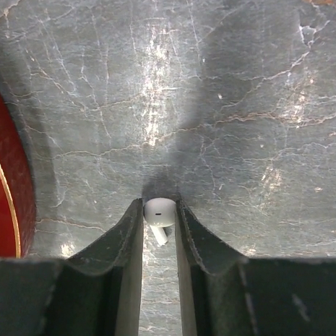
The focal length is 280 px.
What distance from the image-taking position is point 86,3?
4.57 inches

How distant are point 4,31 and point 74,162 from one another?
71 millimetres

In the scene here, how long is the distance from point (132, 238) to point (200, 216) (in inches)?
2.57

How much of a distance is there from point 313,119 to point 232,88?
3.6 centimetres

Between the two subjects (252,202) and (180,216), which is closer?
(180,216)

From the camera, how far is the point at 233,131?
0.127 metres

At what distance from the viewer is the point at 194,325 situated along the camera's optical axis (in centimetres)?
6.6

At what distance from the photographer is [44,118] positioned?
0.146 m

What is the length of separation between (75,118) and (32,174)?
0.163ft

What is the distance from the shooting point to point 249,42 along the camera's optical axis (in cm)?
11.0

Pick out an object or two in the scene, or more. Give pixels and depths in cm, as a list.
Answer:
- tiny white earbud (159, 212): 14.7 cm

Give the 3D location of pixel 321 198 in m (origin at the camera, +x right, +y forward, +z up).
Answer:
(0.072, 0.133, -0.014)

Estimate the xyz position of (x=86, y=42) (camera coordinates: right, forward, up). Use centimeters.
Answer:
(-3.6, 12.4, 5.6)

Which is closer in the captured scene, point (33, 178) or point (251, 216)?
point (251, 216)

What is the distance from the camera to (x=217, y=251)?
0.081 metres

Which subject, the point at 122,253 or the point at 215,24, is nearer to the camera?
the point at 122,253

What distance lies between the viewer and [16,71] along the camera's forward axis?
0.137 m

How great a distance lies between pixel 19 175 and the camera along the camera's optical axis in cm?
15.0
